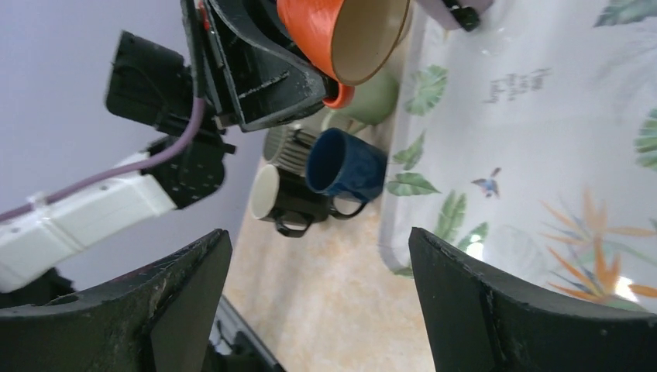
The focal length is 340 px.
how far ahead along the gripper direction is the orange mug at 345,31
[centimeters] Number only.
8.3
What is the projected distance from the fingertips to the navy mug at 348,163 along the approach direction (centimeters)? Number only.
21.0
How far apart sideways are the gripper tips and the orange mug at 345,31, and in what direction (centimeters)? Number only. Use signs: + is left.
-1.3
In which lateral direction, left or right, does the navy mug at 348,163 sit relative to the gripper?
right
